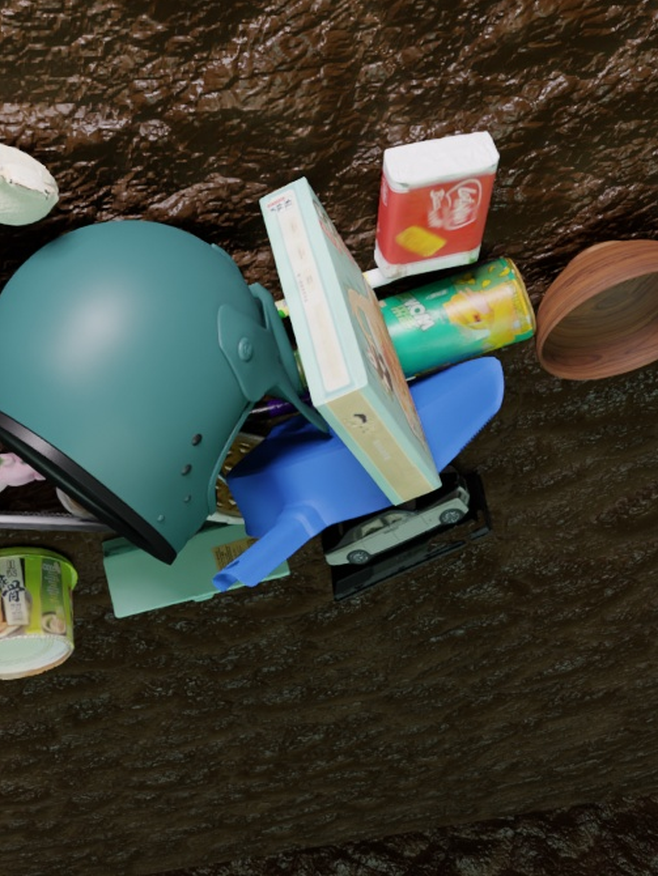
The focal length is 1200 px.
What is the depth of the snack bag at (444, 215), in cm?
86.7
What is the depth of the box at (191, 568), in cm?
125.8
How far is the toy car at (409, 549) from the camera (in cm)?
127.6
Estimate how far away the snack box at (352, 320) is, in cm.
83.7
